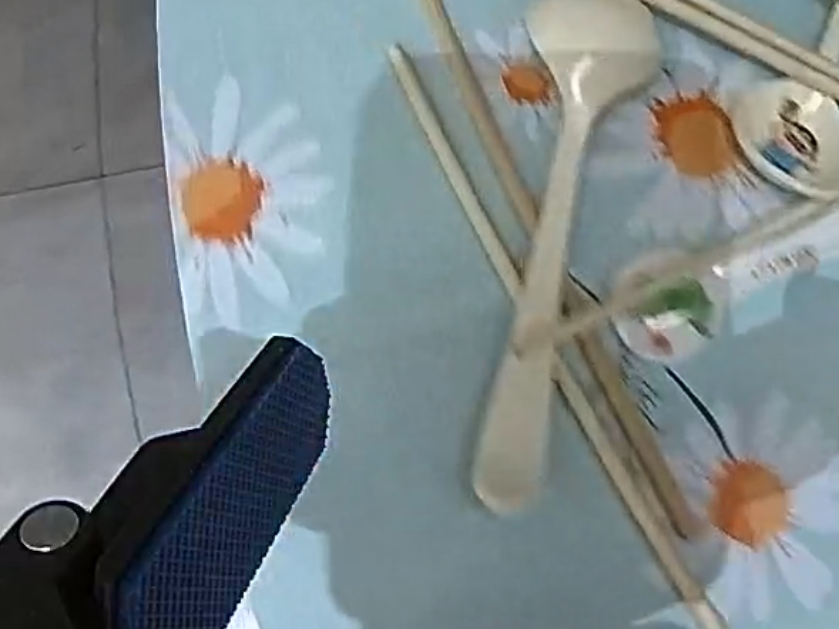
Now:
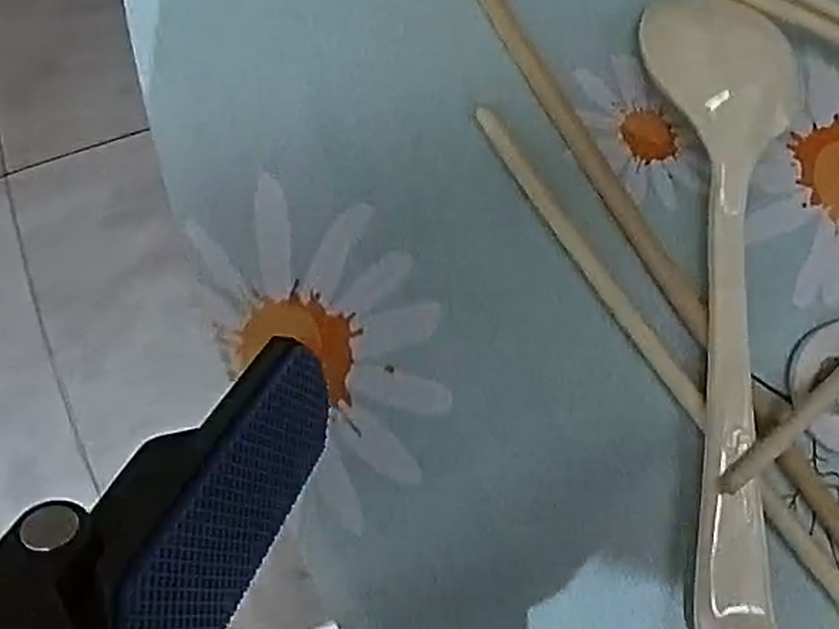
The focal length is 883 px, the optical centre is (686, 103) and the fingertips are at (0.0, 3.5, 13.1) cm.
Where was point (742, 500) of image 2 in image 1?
[536, 365]
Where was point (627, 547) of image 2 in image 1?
[436, 390]
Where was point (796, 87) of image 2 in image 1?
[659, 60]
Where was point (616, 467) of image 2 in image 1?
[441, 323]
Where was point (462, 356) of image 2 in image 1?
[339, 218]
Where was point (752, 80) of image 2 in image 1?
[610, 46]
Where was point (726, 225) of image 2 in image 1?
[565, 153]
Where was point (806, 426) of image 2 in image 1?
[610, 323]
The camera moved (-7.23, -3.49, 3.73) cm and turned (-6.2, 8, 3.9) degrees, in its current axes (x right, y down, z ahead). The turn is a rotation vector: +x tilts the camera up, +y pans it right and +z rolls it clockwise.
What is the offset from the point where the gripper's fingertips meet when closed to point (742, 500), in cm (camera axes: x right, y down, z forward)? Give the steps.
Same point in image 1: (536, 365)
Lens distortion: noticeable, but triangulation still works here
With the camera's turn undone = (536, 365) rotated by (6.2, -8, -3.9) degrees = (426, 284)
Parallax in x = 426 - 742 = -316 px
Pixels from centre = 426 - 686 = -260 px
Depth = (focal length × move right - pixels from centre × move ahead) / parallax = (883 × (-7.23) - (-260) × 3.73) / (-316) = (-6384.09 - (-969.8)) / (-316) = -5414.29 / (-316) = 17.1 cm
Right of the camera ≈ 1.2 cm
Down from the camera ≈ 8.3 cm
Offset = (right, down, depth) - fingertips = (1.2, 8.3, 17.1) - (0.0, 3.5, 13.1) = (1.2, 4.8, 4.0) cm
Between the fingers? no
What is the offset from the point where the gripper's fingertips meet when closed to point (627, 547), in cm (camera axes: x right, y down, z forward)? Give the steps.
Same point in image 1: (436, 390)
Lens distortion: noticeable, but triangulation still works here
With the camera's turn undone = (436, 390) rotated by (6.2, -8, -3.9) degrees = (324, 319)
Parallax in x = 324 - 627 = -303 px
Pixels from centre = 324 - 686 = -362 px
Depth = (focal length × move right - pixels from centre × move ahead) / parallax = (883 × (-7.23) - (-362) × 3.73) / (-303) = (-6384.09 - (-1350.26)) / (-303) = -5033.83 / (-303) = 16.6 cm
Right of the camera ≈ -1.2 cm
Down from the camera ≈ 9.2 cm
Offset = (right, down, depth) - fingertips = (-1.2, 9.2, 16.6) - (0.0, 3.5, 13.1) = (-1.2, 5.7, 3.5) cm
Between the fingers? no
